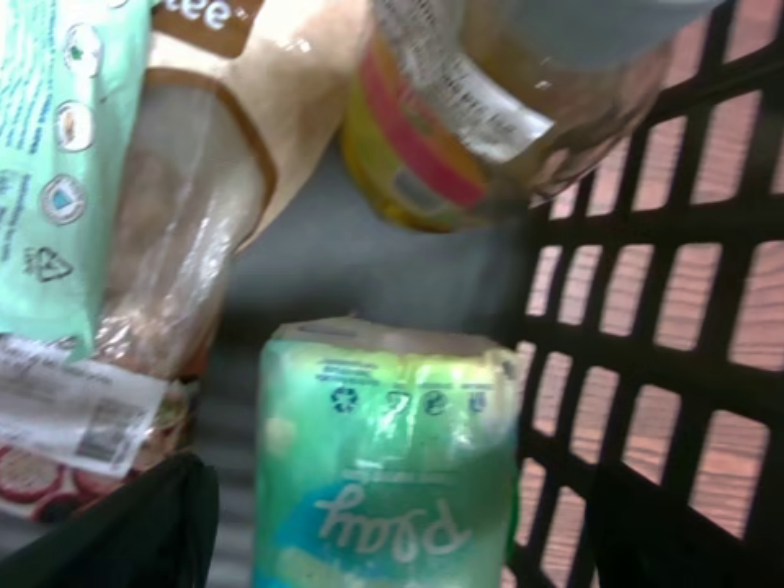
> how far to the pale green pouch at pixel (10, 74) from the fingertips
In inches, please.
5.4
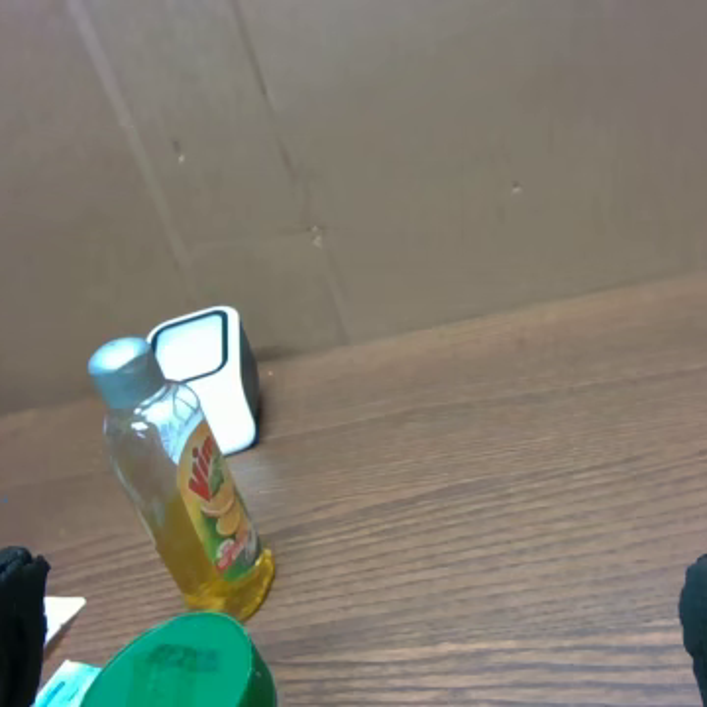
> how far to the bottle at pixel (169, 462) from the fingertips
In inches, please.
9.6
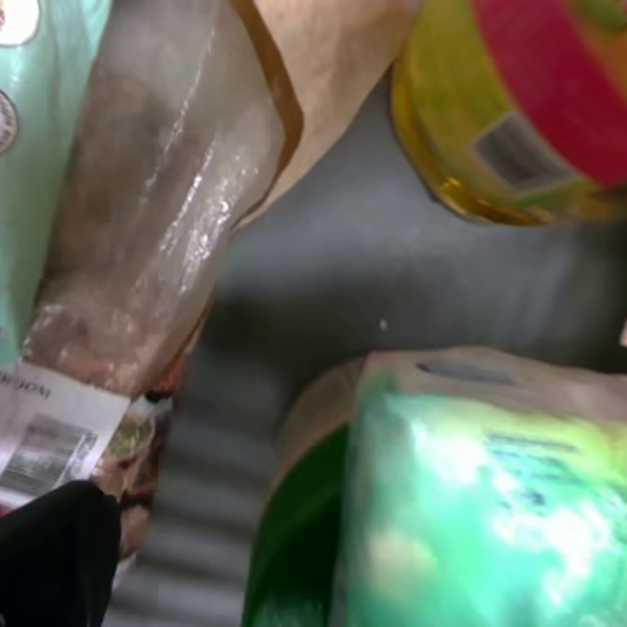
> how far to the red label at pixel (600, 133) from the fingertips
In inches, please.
2.7
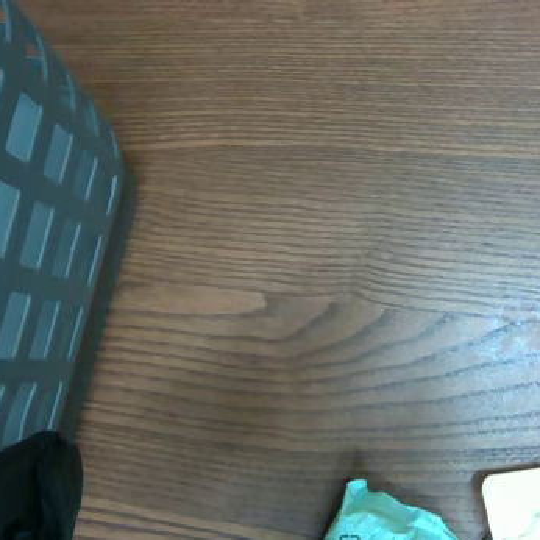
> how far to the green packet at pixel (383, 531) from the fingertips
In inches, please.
6.4
